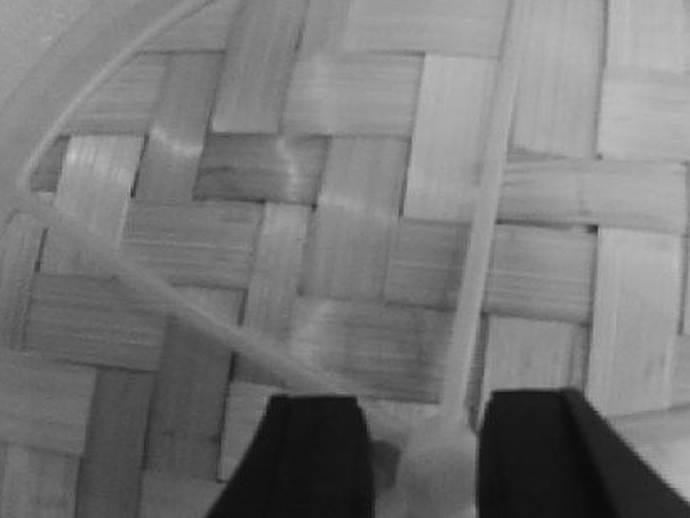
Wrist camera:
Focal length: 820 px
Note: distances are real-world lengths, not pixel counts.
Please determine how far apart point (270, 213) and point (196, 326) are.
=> approximately 2.4 cm
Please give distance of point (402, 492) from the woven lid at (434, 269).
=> approximately 3.8 cm
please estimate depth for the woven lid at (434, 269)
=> approximately 14.6 cm
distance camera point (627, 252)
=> approximately 14.5 cm
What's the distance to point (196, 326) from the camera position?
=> approximately 15.4 cm
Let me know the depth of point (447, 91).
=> approximately 15.2 cm
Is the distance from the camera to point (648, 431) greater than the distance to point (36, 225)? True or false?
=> false
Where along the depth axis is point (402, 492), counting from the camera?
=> approximately 13.8 cm
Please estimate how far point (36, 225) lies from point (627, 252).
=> approximately 11.3 cm
